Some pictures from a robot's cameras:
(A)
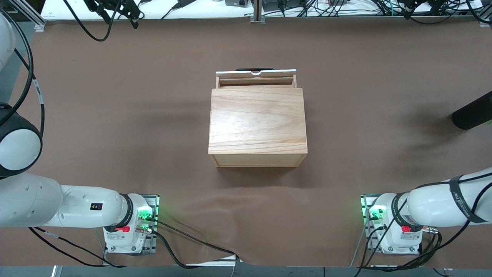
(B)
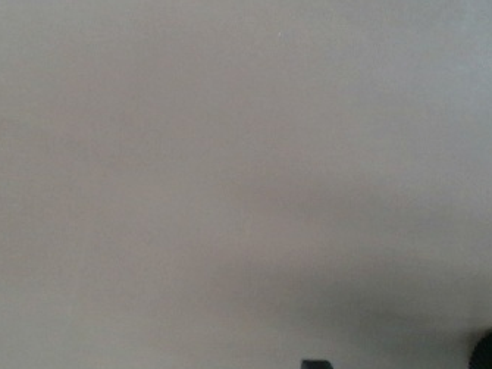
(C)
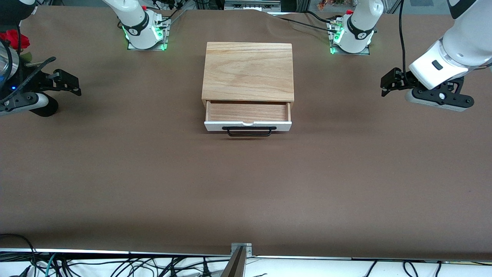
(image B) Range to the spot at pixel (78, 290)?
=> 59.5 cm.
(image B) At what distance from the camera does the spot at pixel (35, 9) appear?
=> 51.0 cm.
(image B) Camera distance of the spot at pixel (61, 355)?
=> 61.6 cm.
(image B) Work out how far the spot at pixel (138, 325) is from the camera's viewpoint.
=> 61.2 cm.
